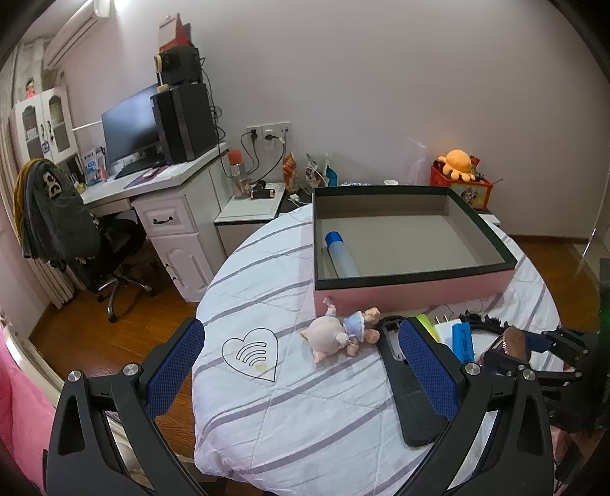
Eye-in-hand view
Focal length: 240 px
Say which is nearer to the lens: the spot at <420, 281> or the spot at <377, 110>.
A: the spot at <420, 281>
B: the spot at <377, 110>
A
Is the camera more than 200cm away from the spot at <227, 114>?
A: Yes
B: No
B
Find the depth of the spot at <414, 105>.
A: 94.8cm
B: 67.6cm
A
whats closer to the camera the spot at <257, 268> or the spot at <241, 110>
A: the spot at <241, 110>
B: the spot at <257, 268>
B
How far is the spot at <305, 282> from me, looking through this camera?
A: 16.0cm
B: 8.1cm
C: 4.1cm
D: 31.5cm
D
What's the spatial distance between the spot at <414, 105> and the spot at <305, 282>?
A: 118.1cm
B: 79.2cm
A
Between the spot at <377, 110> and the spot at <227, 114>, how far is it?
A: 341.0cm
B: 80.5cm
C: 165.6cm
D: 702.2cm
B
